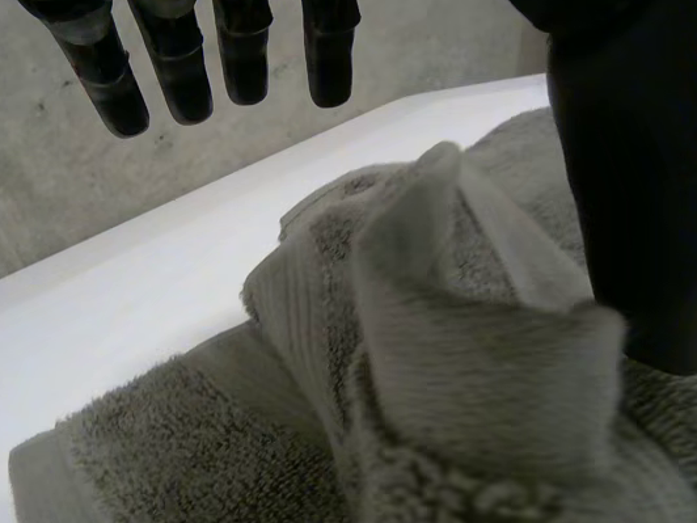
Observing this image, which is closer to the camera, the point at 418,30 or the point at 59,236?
the point at 59,236

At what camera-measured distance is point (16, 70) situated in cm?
54.1

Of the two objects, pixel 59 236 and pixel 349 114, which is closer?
pixel 59 236

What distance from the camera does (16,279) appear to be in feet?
1.74

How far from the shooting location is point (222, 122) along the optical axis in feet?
2.29

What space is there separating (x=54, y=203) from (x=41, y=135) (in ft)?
0.25

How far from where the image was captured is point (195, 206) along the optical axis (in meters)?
0.61

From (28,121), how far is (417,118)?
0.48m

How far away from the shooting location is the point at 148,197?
64.5 cm

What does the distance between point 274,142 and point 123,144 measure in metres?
0.21

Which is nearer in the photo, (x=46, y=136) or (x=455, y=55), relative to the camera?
(x=46, y=136)

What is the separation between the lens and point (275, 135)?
755 mm

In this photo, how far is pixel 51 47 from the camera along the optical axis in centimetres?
55.8

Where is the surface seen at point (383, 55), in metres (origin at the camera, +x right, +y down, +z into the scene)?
(0.058, -0.342, 0.858)

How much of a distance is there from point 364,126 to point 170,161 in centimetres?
28.7

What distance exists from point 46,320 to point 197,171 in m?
0.32

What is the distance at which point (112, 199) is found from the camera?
2.025 ft

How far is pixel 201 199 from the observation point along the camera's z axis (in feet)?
2.07

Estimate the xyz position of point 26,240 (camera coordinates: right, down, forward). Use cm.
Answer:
(-35.6, -2.3, 56.4)

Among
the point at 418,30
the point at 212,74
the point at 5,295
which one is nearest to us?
the point at 5,295

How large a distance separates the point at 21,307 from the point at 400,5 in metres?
0.73

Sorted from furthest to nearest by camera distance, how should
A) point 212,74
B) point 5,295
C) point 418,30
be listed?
point 418,30, point 212,74, point 5,295

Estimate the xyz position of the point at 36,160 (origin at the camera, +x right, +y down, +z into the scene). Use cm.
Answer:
(-34.4, -11.1, 56.1)
